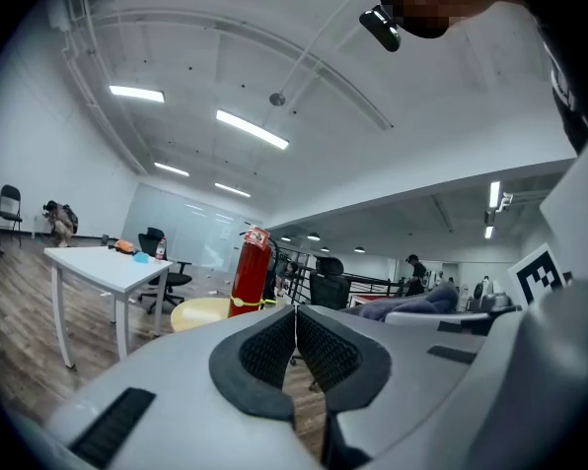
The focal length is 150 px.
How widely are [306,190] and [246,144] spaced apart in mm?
2062

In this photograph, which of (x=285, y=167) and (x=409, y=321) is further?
(x=285, y=167)

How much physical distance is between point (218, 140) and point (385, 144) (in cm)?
406.2

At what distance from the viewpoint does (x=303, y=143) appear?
3143 millimetres

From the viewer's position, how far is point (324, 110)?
7.167ft

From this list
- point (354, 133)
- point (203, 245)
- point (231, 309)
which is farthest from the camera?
point (203, 245)

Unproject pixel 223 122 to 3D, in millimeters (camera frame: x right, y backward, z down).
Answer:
(-1671, -2827, -2659)

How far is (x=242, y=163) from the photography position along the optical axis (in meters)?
4.473

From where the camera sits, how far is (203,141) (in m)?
3.556

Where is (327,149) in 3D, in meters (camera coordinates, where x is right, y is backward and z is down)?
(0.767, -3.133, -1.997)

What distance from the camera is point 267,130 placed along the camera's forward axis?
79.63 inches

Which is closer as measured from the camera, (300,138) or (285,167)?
(300,138)

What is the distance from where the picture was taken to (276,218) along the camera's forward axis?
5217 mm

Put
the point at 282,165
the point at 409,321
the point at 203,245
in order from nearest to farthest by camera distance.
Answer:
the point at 409,321 < the point at 282,165 < the point at 203,245

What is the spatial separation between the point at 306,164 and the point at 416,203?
329.9 cm

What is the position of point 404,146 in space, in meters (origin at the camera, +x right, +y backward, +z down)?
(1.646, -1.728, -1.328)

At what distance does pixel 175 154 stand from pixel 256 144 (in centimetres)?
325.0

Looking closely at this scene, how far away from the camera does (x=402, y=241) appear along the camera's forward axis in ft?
16.482

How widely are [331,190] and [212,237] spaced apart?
446.9 centimetres

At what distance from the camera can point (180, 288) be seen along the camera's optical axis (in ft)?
8.005

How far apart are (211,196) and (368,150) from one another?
17.640ft

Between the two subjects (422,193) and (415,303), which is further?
(422,193)

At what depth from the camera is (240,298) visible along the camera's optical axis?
0.567 metres
